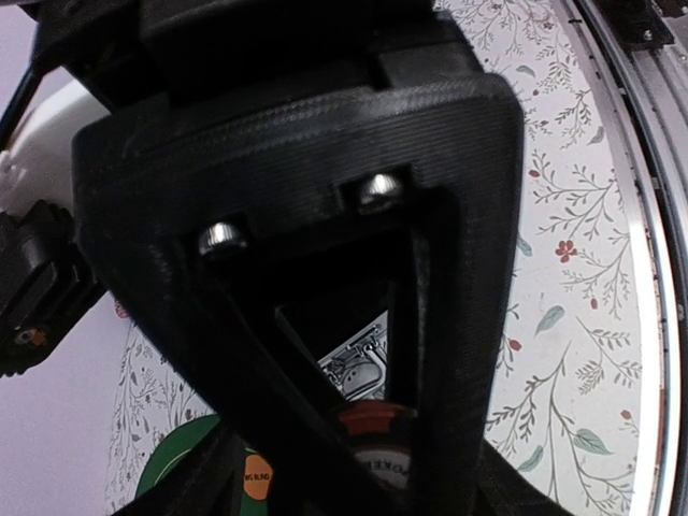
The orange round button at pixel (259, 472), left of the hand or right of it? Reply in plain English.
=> Relative to the gripper, the orange round button at pixel (259, 472) is on the left.
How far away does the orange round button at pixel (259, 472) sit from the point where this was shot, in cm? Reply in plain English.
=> The picture puts the orange round button at pixel (259, 472) at a depth of 32.0cm.
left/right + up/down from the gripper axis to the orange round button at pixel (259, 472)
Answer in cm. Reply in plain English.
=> To center the orange round button at pixel (259, 472) on the tool axis, the gripper moves 8.3cm left and 25.1cm down.
